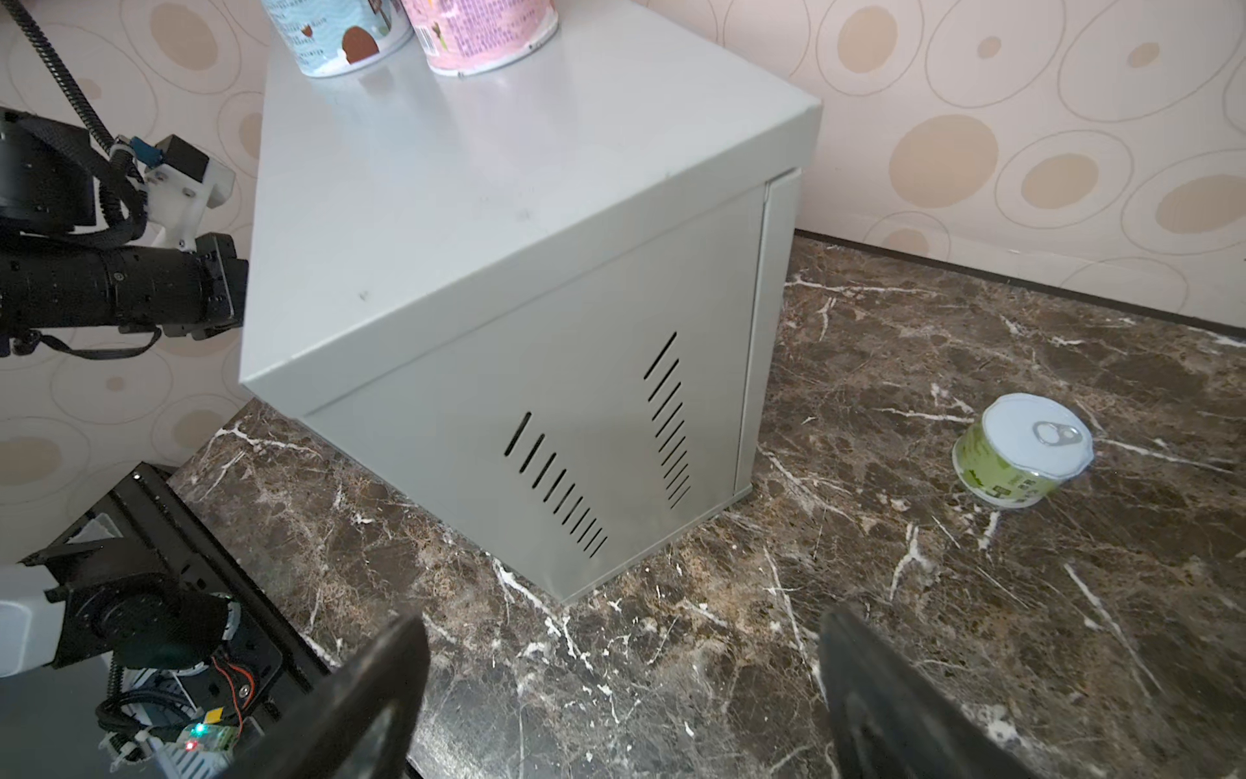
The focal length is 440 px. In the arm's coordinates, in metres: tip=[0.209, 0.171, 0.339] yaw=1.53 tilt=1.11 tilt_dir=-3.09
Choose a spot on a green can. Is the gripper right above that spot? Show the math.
Green can: at (1027, 447)
Going straight down, the gripper lands at: (690, 700)
Error right in the image: about 0.297 m
Error up in the image: about 0.157 m
Image right, in the arm's axes = (cos(yaw), sin(yaw)) = (cos(1.53), sin(1.53)) = (0.041, 0.999)
Image up, in the arm's axes = (-sin(yaw), cos(yaw)) = (-0.999, 0.041)
Move = error right * image right + error up * image up = 0.297 * (0.041, 0.999) + 0.157 * (-0.999, 0.041) = (-0.145, 0.303) m
Target = tip + move = (0.209, 0.171) + (-0.145, 0.303) = (0.064, 0.474) m
Distance to move = sqrt((-0.145)^2 + 0.303^2) = 0.336 m
Lined up (within 0.02 m)? 0.336 >= 0.02, so no
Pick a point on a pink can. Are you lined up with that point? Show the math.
Pink can: at (474, 36)
Going straight down, the gripper lands at: (690, 700)
Error right in the image: about -0.064 m
Error up in the image: about 0.239 m
Image right, in the arm's axes = (cos(yaw), sin(yaw)) = (cos(1.53), sin(1.53)) = (0.041, 0.999)
Image up, in the arm's axes = (-sin(yaw), cos(yaw)) = (-0.999, 0.041)
Move = error right * image right + error up * image up = -0.064 * (0.041, 0.999) + 0.239 * (-0.999, 0.041) = (-0.241, -0.054) m
Target = tip + move = (0.209, 0.171) + (-0.241, -0.054) = (-0.032, 0.117) m
Distance to move = sqrt((-0.241)^2 + (-0.054)^2) = 0.247 m
Lined up (within 0.02 m)? 0.247 >= 0.02, so no
